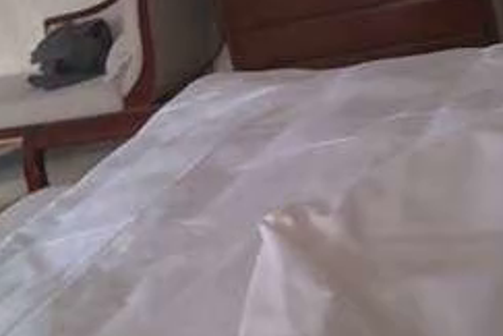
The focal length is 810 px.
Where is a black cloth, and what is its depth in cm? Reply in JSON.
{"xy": [69, 54], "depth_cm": 368.3}
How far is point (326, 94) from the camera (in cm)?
158.4
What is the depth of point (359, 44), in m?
3.356
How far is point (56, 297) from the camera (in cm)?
101.5
